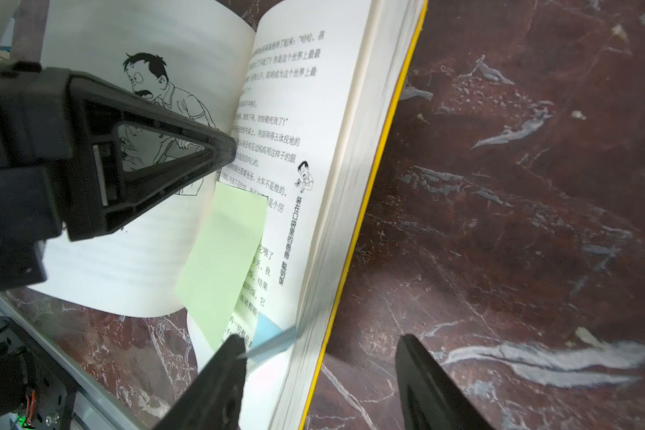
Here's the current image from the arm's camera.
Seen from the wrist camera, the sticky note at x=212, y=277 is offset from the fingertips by 2.7 inches left.
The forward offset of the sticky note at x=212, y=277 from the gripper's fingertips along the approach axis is 2.6 inches.
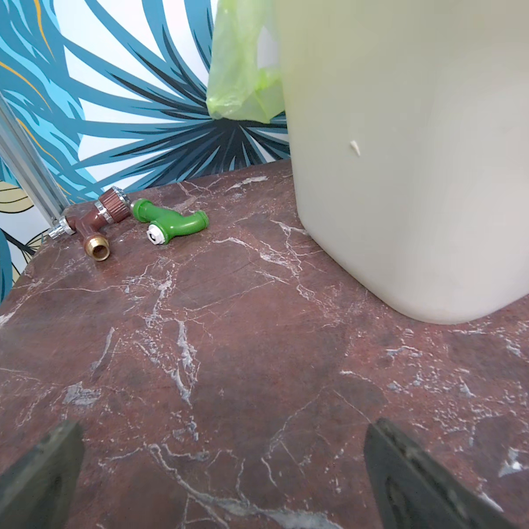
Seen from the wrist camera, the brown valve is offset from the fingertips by 5.5 inches left.
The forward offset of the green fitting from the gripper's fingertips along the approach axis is 9.7 inches.
